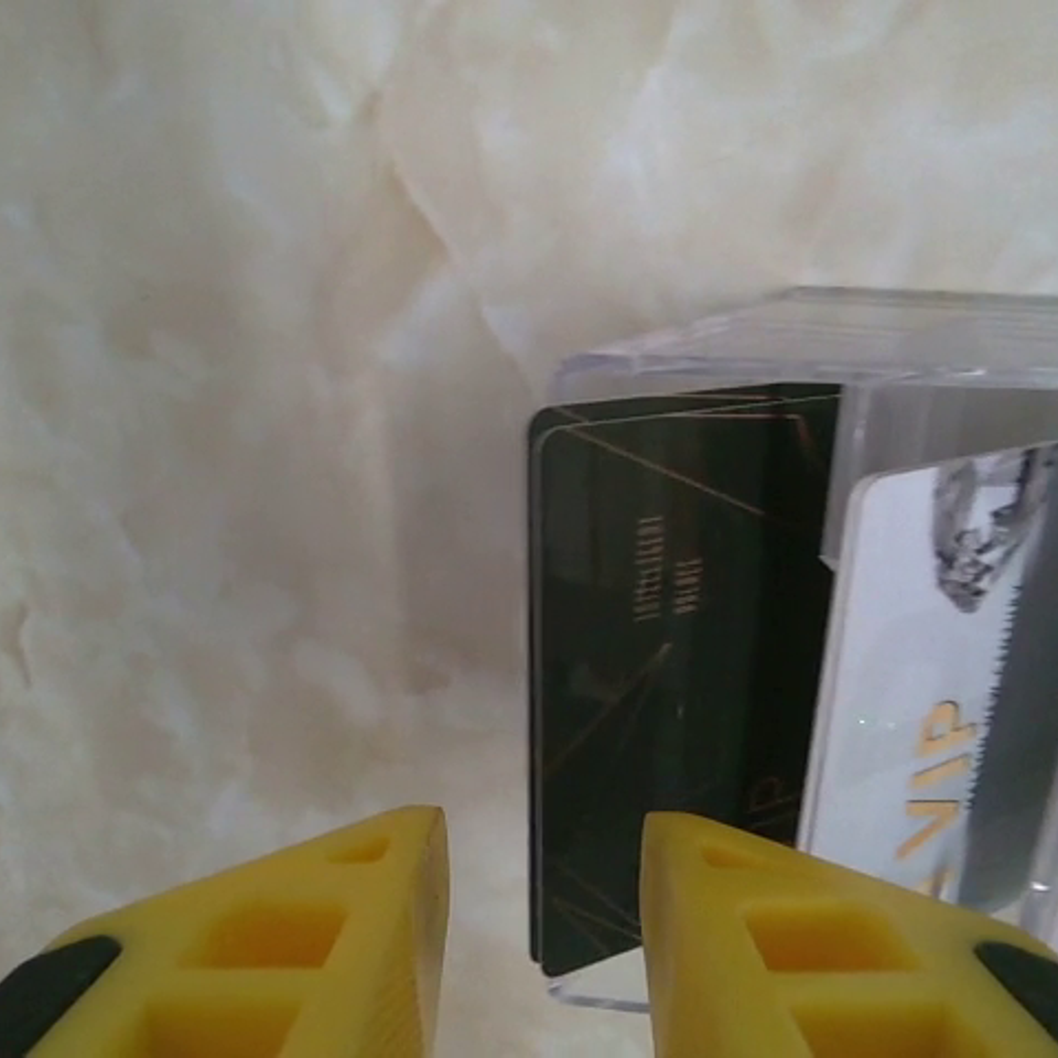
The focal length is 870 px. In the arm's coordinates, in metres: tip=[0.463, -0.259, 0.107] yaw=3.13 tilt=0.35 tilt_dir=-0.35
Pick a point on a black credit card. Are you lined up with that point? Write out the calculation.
Black credit card: at (675, 662)
Going straight down, the gripper lands at: (601, 744)
Offset right in the picture ≈ 0.008 m
Offset up in the picture ≈ 0.009 m
Picture right, in the arm's axes = (cos(yaw), sin(yaw)) = (cos(3.13), sin(3.13)) = (-1.000, 0.012)
Picture up, in the arm's axes = (-sin(yaw), cos(yaw)) = (-0.012, -1.000)
Move = offset right × picture right + offset up × picture up = 0.008 × (-1.000, 0.012) + 0.009 × (-0.012, -1.000) = (-0.008, -0.009) m
New position = tip + move = (0.463, -0.259) + (-0.008, -0.009) = (0.455, -0.268) m
Distance to move = √((-0.008)² + (-0.009)²) = 0.012 m
Lined up (within 0.02 m)? 0.012 < 0.02, so yes
